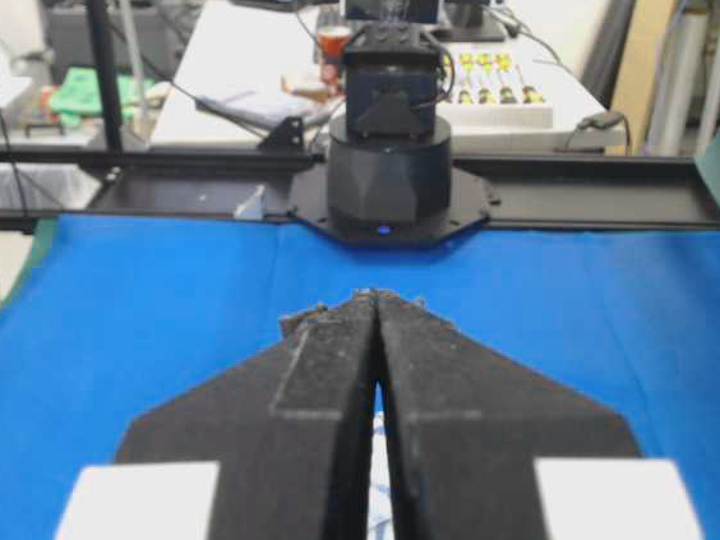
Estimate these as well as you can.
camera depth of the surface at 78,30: 2304 mm.
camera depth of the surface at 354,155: 711 mm.
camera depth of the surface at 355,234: 729 mm.
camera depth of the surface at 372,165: 710 mm.
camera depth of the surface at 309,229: 772 mm.
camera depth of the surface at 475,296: 671 mm.
